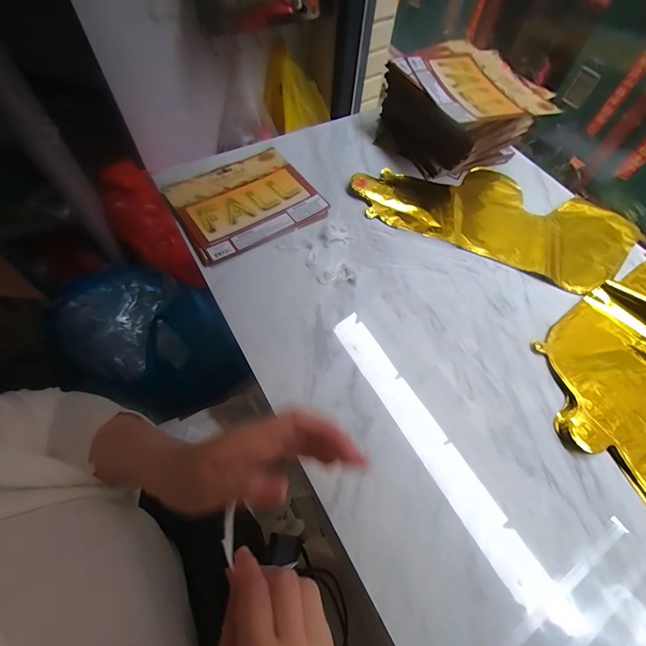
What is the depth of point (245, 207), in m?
0.488
